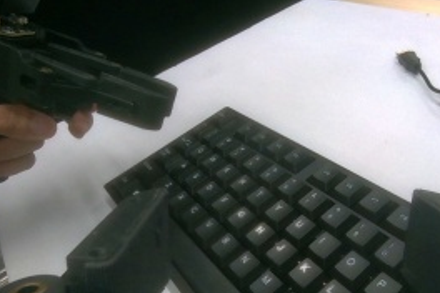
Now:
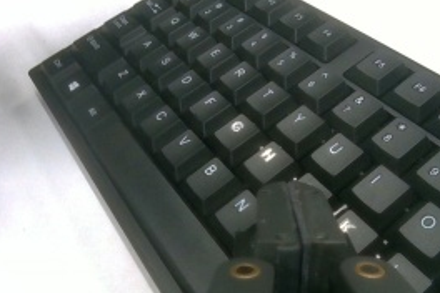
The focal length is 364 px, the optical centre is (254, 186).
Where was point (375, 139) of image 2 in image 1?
[323, 217]
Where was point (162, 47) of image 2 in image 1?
[193, 167]
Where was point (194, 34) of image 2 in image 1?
[213, 158]
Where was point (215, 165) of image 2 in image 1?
[228, 237]
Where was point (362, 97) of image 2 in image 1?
[316, 193]
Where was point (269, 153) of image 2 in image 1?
[260, 229]
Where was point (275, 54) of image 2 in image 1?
[264, 169]
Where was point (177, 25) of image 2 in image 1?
[202, 153]
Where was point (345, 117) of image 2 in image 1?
[306, 205]
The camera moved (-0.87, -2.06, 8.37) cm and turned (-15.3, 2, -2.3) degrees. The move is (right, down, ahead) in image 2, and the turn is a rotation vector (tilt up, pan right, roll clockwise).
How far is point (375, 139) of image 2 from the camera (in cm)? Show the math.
In image 1: (323, 217)
Lens distortion: small
Without the rotation = (323, 217) rotated by (15.3, -2, 2.3) degrees = (311, 122)
Shift in x = 311 - 375 = -64 px
Pixels from centre = 311 - 254 = 57 px
Depth = (focal length × move right - pixels from centre × move ahead) / shift = (364 × (-0.87) - 57 × 8.37) / (-64) = (-316.68 - 477.09) / (-64) = -793.77 / (-64) = 12.4 cm
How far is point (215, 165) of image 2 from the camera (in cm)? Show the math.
In image 1: (228, 237)
Lens distortion: small
Without the rotation = (228, 237) rotated by (15.3, -2, 2.3) degrees = (215, 138)
Shift in y = 138 - 165 = -27 px
Pixels from centre = 138 - 186 = -48 px
Depth = (focal length × move down - pixels from centre × move ahead) / shift = (364 × (-2.06) - (-48) × 8.37) / (-27) = (-749.84 - (-401.76)) / (-27) = -348.08 / (-27) = 12.9 cm
